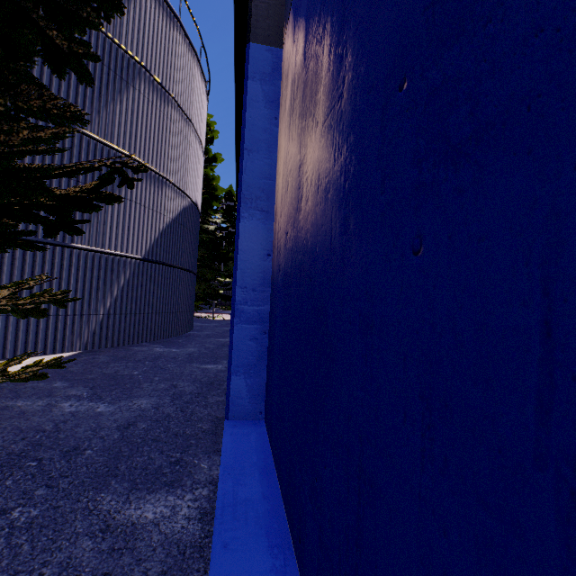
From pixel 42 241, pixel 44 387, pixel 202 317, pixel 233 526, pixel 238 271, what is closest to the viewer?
pixel 233 526

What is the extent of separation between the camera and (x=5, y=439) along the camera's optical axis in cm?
302

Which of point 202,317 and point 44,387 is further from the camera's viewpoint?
point 202,317

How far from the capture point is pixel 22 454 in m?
2.76

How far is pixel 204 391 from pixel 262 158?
3793 mm

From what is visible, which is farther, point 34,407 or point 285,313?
point 34,407

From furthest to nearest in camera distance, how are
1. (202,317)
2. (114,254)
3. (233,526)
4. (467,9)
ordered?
(202,317)
(114,254)
(233,526)
(467,9)

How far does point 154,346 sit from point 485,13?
32.4ft

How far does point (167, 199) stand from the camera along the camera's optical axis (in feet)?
35.0

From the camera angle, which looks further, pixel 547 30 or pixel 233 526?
pixel 233 526

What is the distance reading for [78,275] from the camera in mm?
7738

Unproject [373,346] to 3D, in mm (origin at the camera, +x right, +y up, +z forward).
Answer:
(269, -187, 912)

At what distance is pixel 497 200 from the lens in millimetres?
497

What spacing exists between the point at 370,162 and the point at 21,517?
311 centimetres

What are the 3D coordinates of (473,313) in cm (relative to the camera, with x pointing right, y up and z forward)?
(34, -5, 53)

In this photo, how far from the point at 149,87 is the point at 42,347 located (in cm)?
868

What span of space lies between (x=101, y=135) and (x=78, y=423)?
26.6ft

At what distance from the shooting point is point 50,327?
7.24 meters

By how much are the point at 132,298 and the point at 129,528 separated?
836 cm

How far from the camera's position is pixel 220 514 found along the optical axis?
205 centimetres

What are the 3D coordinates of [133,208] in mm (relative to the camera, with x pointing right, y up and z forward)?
(-4903, 2530, 9148)

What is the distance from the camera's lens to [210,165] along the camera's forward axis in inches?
863

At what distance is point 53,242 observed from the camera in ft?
23.7
